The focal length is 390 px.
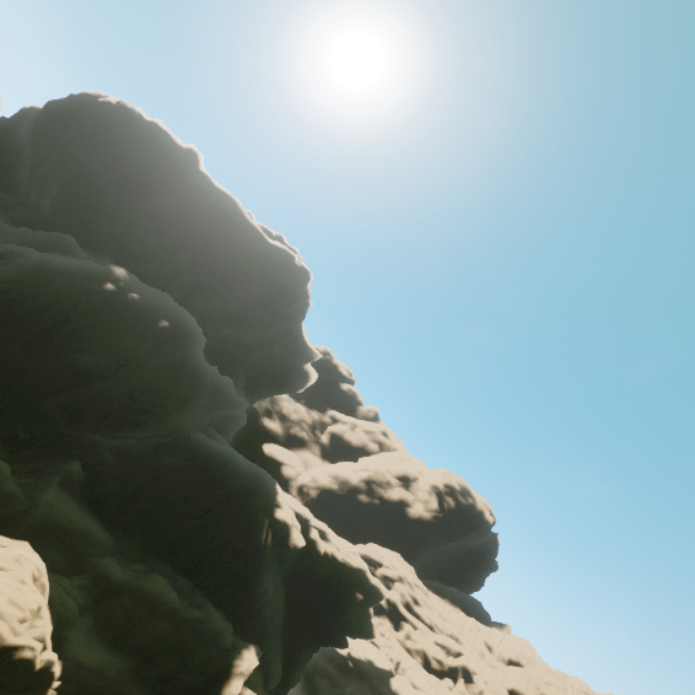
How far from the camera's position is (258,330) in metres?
54.7

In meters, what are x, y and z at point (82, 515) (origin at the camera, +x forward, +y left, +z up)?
(22.86, 15.78, -9.97)

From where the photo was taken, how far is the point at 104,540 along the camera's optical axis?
2316 cm

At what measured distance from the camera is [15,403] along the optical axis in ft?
82.1

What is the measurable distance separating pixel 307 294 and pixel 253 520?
36.6m

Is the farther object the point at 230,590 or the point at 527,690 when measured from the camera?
the point at 527,690

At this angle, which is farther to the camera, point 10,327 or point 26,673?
point 10,327

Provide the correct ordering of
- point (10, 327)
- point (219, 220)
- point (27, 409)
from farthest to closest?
point (219, 220)
point (27, 409)
point (10, 327)

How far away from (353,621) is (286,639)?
24.5 ft

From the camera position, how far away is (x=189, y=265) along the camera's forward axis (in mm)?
44266

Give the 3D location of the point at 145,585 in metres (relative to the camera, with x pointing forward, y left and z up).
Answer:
(22.17, 11.68, -13.69)

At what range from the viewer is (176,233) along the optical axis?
45518 millimetres

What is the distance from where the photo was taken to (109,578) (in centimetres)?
2095

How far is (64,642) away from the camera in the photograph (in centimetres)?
1577

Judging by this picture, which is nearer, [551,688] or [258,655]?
[258,655]

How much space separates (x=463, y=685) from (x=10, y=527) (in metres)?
54.1

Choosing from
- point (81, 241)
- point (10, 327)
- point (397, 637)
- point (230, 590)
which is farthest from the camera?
point (397, 637)

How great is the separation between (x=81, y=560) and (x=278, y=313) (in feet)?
124

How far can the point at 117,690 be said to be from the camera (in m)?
17.2

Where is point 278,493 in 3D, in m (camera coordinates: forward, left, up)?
(34.91, 6.29, -13.06)

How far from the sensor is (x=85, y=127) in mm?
42915

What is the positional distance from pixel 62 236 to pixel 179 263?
11.4m

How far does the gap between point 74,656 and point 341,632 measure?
27240 mm
